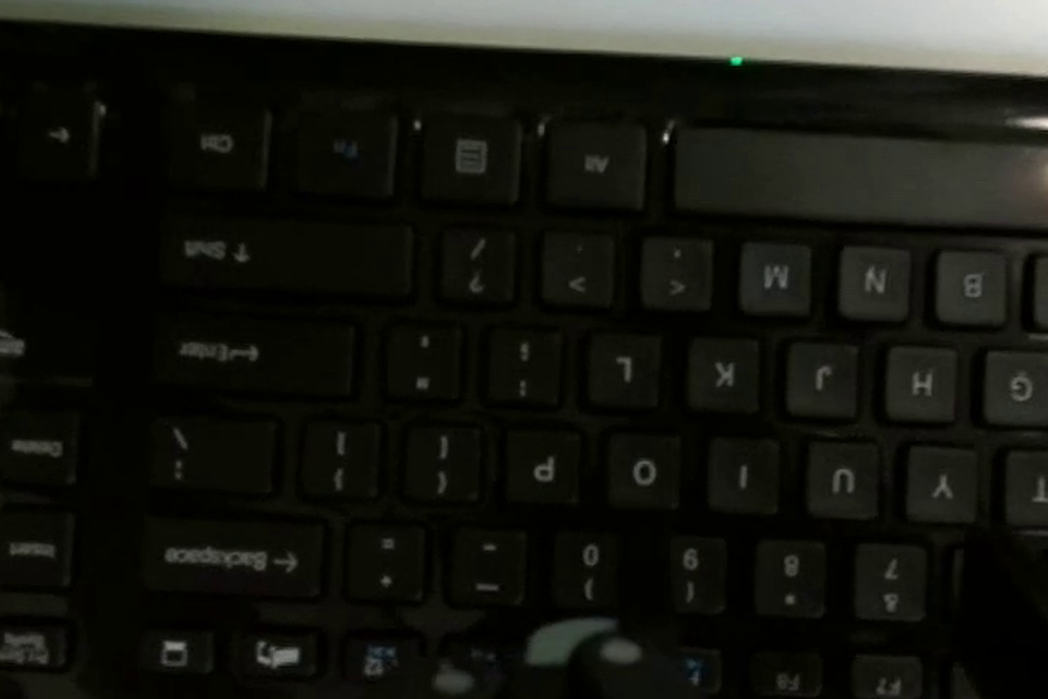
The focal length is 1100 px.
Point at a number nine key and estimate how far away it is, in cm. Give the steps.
Location: (697, 578)
Endpoints: (699, 537), (699, 614)
Apparent span = 614 - 537 = 77 px
True span ≈ 1.4 cm
Distance = focal length × true span / apparent span = 1100 × 1.4 / 77 = 20.0 cm
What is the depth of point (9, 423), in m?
0.20
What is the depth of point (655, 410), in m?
0.21
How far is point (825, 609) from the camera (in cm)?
20.9
